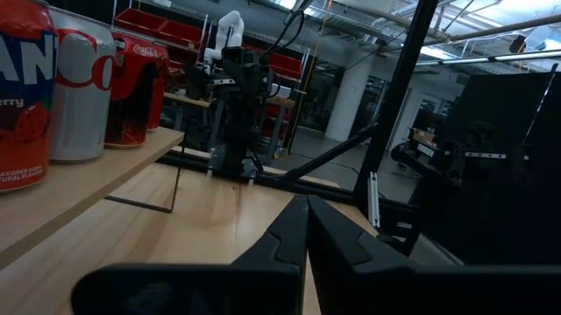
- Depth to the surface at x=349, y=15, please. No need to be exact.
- 4.8 m.
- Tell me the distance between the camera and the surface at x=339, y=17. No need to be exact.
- 4.8 m.
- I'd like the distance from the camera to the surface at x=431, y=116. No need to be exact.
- 4.7 m.
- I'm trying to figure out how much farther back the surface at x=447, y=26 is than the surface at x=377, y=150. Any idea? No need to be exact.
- 3.6 m.
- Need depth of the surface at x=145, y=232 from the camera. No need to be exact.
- 0.4 m.
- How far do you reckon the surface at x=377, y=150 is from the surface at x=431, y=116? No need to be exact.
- 4.5 m.
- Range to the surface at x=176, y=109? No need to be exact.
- 2.9 m.
